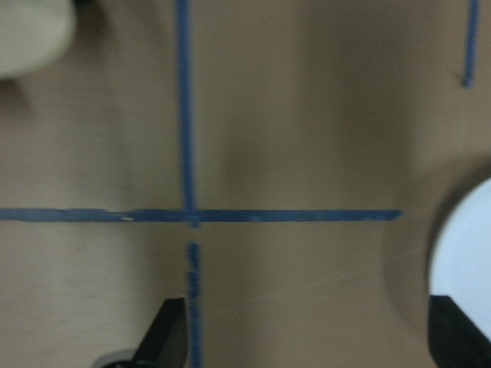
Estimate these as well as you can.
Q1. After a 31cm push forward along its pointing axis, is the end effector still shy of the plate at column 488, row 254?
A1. no

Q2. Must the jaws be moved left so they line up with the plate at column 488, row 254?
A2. no

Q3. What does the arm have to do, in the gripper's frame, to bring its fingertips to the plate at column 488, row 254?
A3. right by 19.4cm / down by 5.5cm / forward by 22.0cm

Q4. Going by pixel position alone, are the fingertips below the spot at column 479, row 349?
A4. no

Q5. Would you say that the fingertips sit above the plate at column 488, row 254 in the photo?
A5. no

